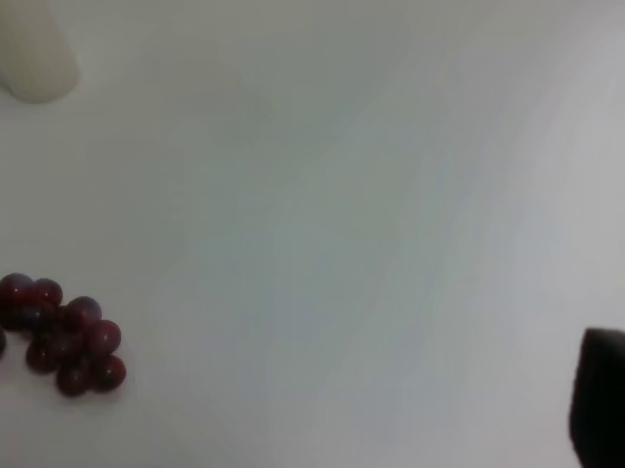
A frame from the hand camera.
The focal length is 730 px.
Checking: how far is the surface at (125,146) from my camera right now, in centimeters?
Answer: It's roughly 47.4 centimeters from the lens.
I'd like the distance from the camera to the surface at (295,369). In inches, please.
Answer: Roughly 15.0 inches.
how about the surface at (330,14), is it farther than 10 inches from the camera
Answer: yes
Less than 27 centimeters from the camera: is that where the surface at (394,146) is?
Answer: no
